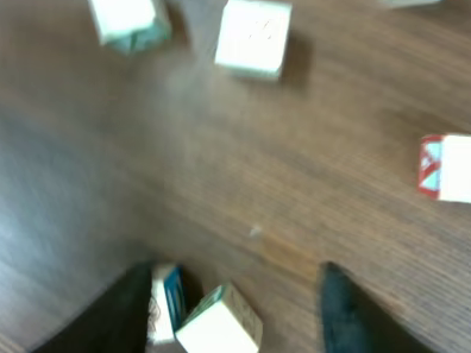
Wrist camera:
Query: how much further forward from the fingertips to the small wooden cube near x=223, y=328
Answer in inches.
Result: 2.2 inches.
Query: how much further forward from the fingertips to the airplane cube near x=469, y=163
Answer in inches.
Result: 3.0 inches.
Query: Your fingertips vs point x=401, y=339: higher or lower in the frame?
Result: Higher.
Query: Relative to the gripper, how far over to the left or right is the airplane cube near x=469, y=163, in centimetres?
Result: Right 10.2 centimetres.
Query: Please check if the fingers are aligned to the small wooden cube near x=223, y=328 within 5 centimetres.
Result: Nope.
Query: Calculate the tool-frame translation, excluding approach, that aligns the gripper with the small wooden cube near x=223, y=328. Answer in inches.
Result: Left 0.3 inches, down 3.4 inches.
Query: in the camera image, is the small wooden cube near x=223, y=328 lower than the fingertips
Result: Yep.
